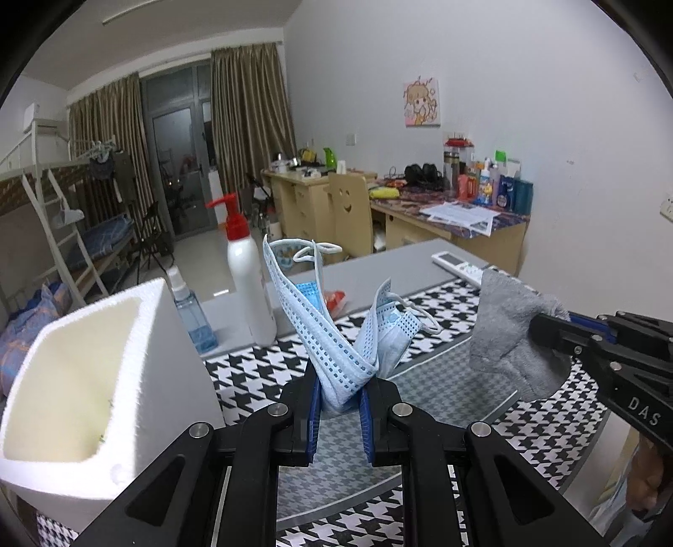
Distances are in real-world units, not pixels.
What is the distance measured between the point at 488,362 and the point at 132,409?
0.620ft

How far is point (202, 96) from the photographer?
238.5cm

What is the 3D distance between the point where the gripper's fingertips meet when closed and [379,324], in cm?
2.9

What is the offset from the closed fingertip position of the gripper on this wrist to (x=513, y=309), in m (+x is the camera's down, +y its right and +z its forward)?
(-0.025, 0.106, 0.001)

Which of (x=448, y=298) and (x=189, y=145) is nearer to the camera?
(x=448, y=298)

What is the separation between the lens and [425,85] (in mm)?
1024

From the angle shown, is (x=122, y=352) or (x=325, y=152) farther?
(x=325, y=152)

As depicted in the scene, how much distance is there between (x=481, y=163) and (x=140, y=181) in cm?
363.6

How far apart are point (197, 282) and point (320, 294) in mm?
2303

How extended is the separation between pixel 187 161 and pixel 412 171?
3.140 m

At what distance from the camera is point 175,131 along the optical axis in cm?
247.2

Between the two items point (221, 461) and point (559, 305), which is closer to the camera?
point (221, 461)

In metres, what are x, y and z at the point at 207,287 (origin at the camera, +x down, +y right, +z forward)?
(-0.049, -1.085, 1.954)

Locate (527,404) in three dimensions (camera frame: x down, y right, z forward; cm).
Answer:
(12.4, 21.1, 21.2)

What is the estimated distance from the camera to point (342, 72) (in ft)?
5.271

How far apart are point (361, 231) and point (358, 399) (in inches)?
41.75

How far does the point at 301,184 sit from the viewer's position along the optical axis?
65.28 inches

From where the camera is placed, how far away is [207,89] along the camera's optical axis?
235.3 centimetres

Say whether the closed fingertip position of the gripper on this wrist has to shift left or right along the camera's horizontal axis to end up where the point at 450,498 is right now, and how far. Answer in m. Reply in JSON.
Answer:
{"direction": "right", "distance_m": 0.026}

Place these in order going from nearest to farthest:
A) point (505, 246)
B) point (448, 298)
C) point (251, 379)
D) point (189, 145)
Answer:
1. point (251, 379)
2. point (448, 298)
3. point (505, 246)
4. point (189, 145)

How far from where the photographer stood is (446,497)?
0.042 metres

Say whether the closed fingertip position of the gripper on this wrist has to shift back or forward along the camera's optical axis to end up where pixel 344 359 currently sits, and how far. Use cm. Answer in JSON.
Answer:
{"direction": "back", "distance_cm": 4.1}

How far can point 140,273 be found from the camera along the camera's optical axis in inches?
93.01

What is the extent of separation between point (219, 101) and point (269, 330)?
3.596 m

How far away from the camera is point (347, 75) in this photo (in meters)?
1.577

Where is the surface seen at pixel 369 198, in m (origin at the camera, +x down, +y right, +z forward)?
(-0.388, 0.126, 1.006)

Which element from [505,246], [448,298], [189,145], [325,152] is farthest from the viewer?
[189,145]
